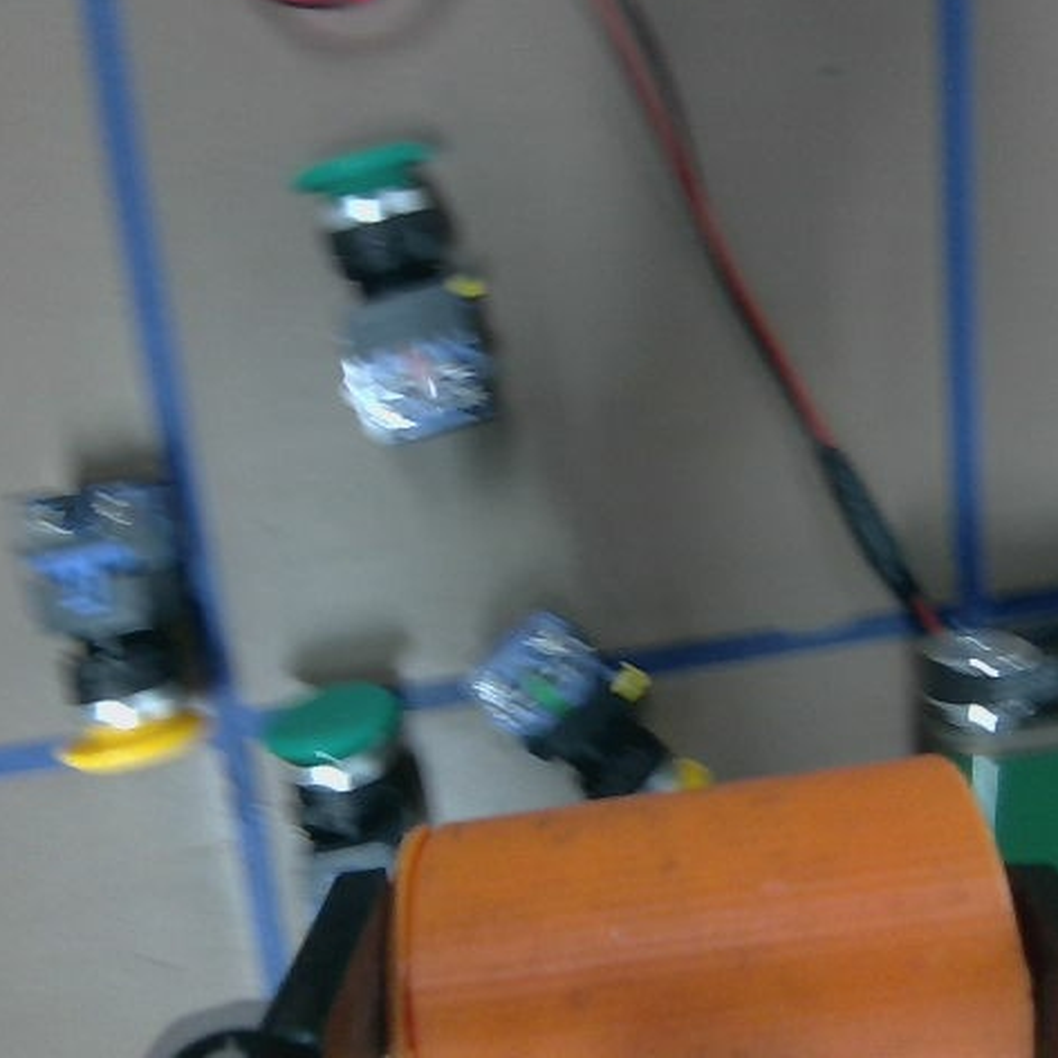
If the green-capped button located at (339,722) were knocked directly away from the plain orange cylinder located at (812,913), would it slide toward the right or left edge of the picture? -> Left
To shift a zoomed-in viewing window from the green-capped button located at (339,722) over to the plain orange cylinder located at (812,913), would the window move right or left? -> Right
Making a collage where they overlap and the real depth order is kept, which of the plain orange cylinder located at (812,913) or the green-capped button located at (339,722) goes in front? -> The plain orange cylinder
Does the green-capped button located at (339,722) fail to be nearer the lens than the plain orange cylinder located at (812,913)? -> Yes
